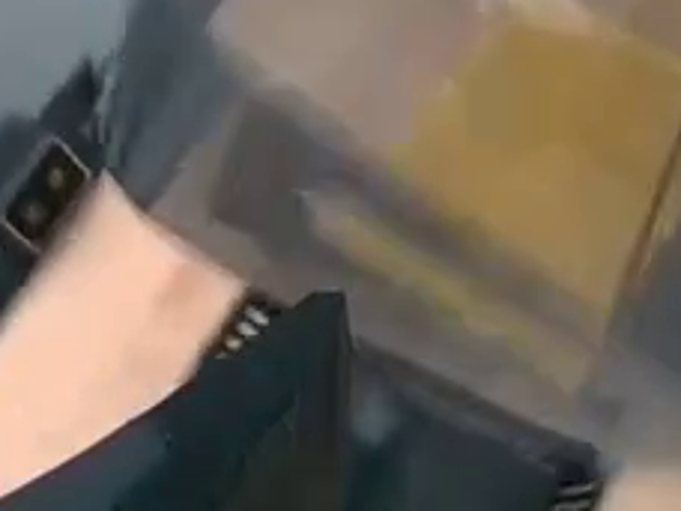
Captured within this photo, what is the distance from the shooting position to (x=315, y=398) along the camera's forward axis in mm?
88

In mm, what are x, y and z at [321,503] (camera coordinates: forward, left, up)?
(92, 1, -23)

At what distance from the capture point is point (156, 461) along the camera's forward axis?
0.070 meters

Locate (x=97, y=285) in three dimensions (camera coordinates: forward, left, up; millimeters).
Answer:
(450, 106, -12)

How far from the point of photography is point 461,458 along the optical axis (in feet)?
1.329

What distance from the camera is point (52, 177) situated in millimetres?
434

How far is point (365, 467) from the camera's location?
1.343 feet

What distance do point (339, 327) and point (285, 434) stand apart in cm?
2.1

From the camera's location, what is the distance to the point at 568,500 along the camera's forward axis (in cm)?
38.5

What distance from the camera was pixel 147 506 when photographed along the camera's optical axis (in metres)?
0.064

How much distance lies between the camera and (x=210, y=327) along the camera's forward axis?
0.437 m

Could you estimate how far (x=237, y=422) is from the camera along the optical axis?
0.076 m

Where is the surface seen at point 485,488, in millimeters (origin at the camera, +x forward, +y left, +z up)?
(400, -60, -94)
